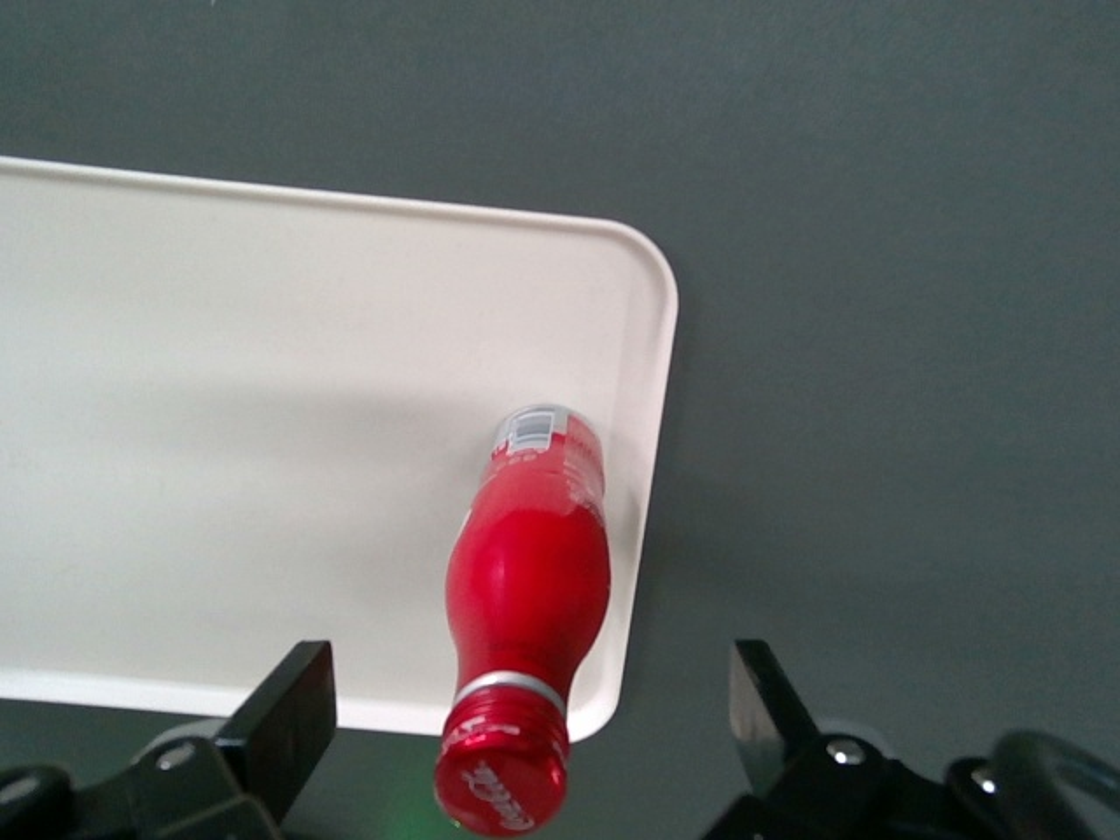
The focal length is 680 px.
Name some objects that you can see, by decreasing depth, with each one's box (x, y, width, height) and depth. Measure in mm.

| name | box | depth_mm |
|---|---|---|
| white tray | [0, 158, 676, 580] | 299 |
| red bottle | [436, 406, 175, 430] | 175 |

